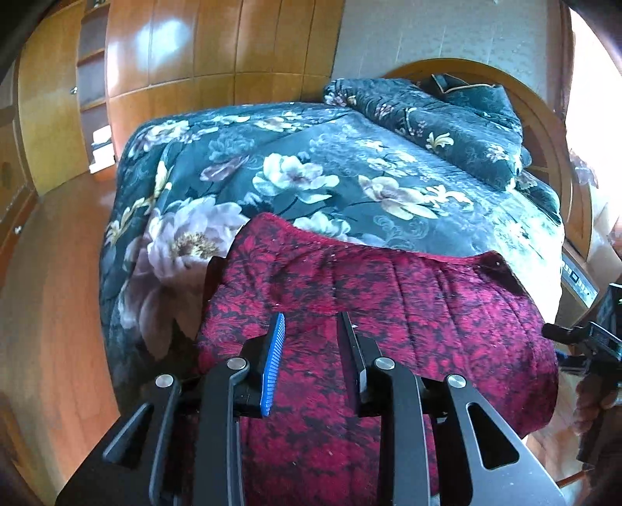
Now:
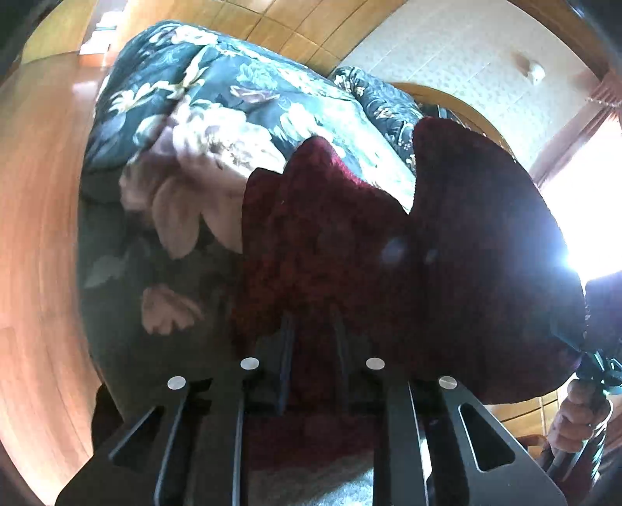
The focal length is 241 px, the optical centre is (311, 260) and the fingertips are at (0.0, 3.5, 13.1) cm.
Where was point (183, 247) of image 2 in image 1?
[162, 350]
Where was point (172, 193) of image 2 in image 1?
[152, 305]
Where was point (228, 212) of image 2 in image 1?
[195, 308]
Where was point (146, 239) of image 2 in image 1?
[138, 349]
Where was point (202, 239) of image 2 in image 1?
[175, 339]
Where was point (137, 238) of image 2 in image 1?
[133, 349]
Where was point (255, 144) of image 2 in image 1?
[224, 225]
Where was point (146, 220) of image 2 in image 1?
[137, 334]
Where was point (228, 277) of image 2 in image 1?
[196, 368]
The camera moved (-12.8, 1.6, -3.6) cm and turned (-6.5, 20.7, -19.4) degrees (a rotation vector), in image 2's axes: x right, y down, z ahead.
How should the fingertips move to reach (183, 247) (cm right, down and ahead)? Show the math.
Same point in image 1: (162, 350)
Lens distortion: too large to triangulate
Estimated depth ≈ 16.8 cm
Right of the camera ≈ -9.9 cm
Down from the camera ≈ -1.0 cm
From the fingertips = (right, down, depth) - fingertips = (-9.9, -1.0, 16.8) - (0.0, 3.5, 13.1) = (-9.9, -4.5, 3.7) cm
Would closing now pinch that exact spot? no
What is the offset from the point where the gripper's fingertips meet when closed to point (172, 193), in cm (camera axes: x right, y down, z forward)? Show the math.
Same point in image 1: (152, 305)
Lens distortion: too large to triangulate
Estimated depth ≈ 18.3 cm
Right of the camera ≈ -12.4 cm
Down from the camera ≈ -6.0 cm
From the fingertips = (right, down, depth) - fingertips = (-12.4, -6.0, 18.3) - (0.0, 3.5, 13.1) = (-12.4, -9.5, 5.2) cm
Would closing now pinch that exact spot? no
